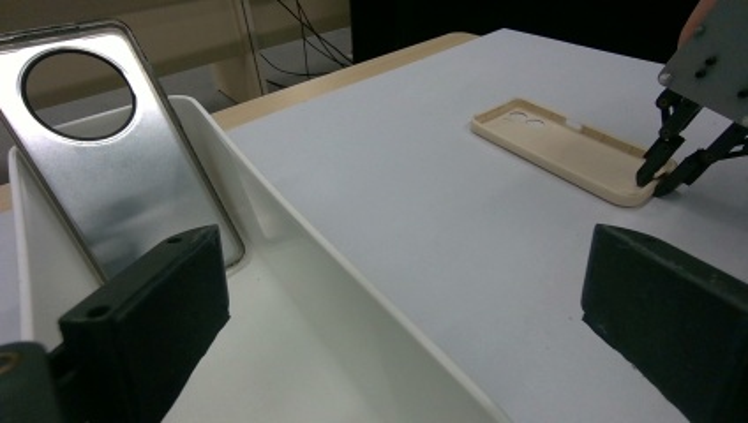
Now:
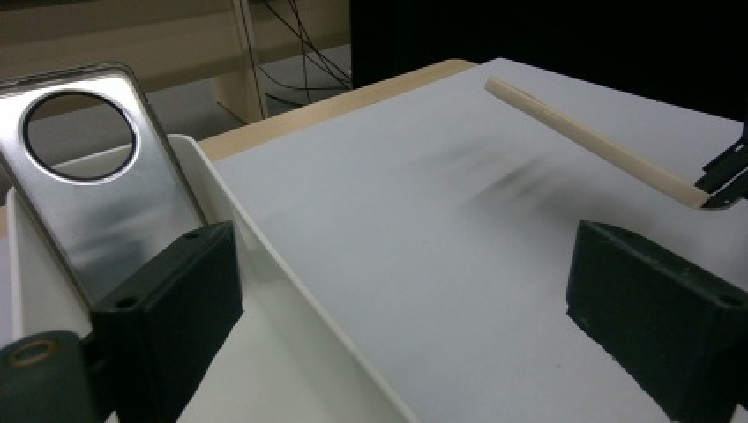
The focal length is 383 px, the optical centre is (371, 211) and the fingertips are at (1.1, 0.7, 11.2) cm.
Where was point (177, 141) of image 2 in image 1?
[179, 102]
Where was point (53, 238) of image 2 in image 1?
[58, 198]
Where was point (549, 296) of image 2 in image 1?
[561, 264]
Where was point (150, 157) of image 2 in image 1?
[151, 118]
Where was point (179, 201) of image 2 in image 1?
[182, 163]
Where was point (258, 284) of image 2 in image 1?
[266, 244]
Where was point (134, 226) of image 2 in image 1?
[139, 187]
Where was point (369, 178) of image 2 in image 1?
[375, 145]
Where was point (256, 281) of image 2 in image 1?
[264, 241]
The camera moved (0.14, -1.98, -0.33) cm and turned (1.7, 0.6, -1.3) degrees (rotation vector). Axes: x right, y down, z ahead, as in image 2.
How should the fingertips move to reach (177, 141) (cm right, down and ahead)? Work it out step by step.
In image 1: (179, 102)
Lens distortion: small
Without the rotation = (179, 102) rotated by (-1.7, -0.6, 1.3) degrees = (178, 109)
Disparity in y = 109 - 141 = -32 px
Pixels from centre = 109 - 211 = -102 px
Depth = (focal length * move down - pixels from centre * move ahead) / disparity = (383 * (-1.98) - (-102) * (-0.33)) / (-32) = (-758.34 - 33.66) / (-32) = -792 / (-32) = 24.8 cm
Right of the camera = (x - centre x) * depth / focal length = (177 - 371) * 24.8 / 383 = -12.6 cm
Down from the camera = (y - centre y) * depth / focal length = (141 - 211) * 24.8 / 383 = -4.5 cm
Offset = (right, down, depth) - fingertips = (-12.6, -4.5, 24.8) - (1.1, 0.7, 11.2) = (-13.7, -5.2, 13.6) cm
Would closing now pinch that exact spot? no
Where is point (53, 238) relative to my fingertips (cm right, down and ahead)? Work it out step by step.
In image 1: (58, 198)
Lens distortion: small
Without the rotation = (58, 198) rotated by (-1.7, -0.6, 1.3) degrees = (52, 202)
Disparity in y = 202 - 238 = -36 px
Pixels from centre = 202 - 211 = -9 px
Depth = (focal length * move down - pixels from centre * move ahead) / disparity = (383 * (-1.98) - (-9) * (-0.33)) / (-36) = (-758.34 - 2.97) / (-36) = -761.31 / (-36) = 21.1 cm
Right of the camera ~ -17.7 cm
Down from the camera ~ 1.6 cm
Offset = (right, down, depth) - fingertips = (-17.7, 1.6, 21.1) - (1.1, 0.7, 11.2) = (-18.8, 0.9, 9.9) cm
Would closing now pinch that exact spot? no
